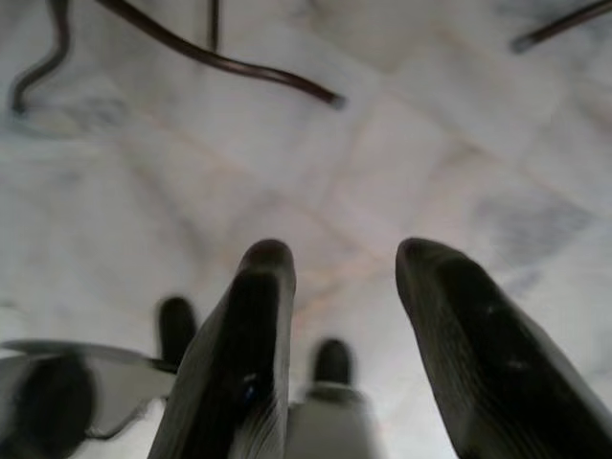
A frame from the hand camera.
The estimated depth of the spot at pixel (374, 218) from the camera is 0.657 m.
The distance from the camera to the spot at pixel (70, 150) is 0.795 m.
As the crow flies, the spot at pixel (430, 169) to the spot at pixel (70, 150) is 0.718 m.
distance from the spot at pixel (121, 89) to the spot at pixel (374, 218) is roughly 0.589 m
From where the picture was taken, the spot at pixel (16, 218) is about 0.789 m away.
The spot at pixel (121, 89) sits 0.799 m from the camera.
